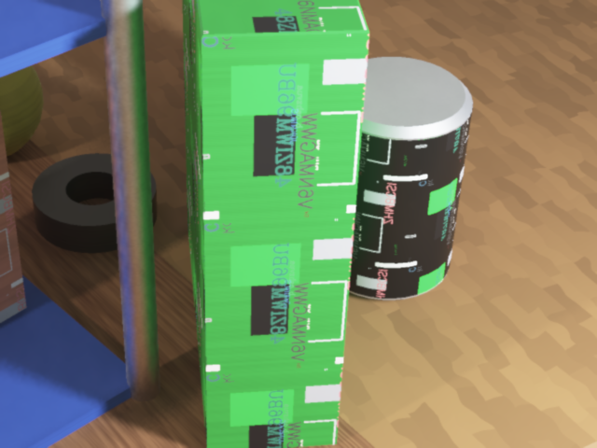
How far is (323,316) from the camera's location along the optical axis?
52.2 cm

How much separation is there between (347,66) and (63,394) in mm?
231

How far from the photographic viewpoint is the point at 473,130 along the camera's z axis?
78.9 cm

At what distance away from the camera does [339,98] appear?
17.95 inches

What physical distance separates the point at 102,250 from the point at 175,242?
4.1 cm

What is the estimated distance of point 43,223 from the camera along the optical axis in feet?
2.23

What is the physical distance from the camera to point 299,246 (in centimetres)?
49.7

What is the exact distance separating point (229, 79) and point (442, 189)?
7.82 inches

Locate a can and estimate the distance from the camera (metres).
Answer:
(408, 177), 0.601 metres

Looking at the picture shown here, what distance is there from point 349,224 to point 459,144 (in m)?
0.13

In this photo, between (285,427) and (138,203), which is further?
(285,427)

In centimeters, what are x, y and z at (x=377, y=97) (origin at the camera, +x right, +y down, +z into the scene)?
(3.9, -6.2, 60.8)

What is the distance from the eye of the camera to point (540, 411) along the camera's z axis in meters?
0.59

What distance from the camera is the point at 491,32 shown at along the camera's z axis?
0.89 meters

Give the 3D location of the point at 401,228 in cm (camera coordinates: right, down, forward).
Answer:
(5.2, 0.2, 62.0)

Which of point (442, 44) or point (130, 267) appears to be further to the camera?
point (442, 44)

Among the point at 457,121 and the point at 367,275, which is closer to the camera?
the point at 457,121

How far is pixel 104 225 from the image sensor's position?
2.188 ft
